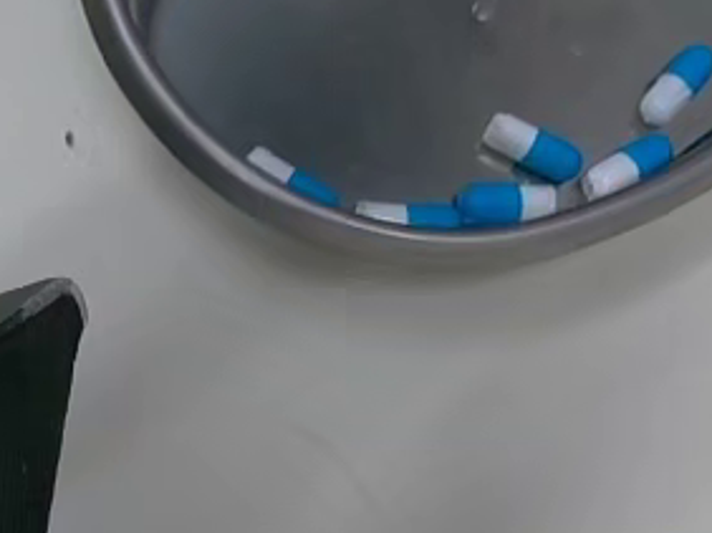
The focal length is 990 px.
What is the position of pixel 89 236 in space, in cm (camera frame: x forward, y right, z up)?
(17.3, -4.7, 0.5)

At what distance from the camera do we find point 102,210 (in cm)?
17.5

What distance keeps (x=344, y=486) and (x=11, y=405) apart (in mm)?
96

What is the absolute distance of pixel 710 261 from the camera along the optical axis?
0.615 feet

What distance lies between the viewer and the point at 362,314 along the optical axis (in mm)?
176

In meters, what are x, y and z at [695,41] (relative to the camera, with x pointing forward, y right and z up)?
(0.201, 0.069, 0.046)

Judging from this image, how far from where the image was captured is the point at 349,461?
6.68 inches

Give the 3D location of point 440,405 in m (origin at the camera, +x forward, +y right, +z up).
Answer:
(0.174, 0.015, -0.025)

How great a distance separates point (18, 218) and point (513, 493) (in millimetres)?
99

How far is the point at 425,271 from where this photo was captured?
0.180 metres

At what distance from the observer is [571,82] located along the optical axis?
0.196m

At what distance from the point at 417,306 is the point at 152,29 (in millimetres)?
70

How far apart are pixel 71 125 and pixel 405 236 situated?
66 mm

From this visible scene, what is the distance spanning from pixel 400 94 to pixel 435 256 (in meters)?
0.044

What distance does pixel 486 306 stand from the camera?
7.06 inches

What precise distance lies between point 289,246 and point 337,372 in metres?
0.024

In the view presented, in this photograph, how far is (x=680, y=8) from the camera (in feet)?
0.668

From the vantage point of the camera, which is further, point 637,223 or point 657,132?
point 657,132

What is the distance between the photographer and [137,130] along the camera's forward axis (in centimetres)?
17.9
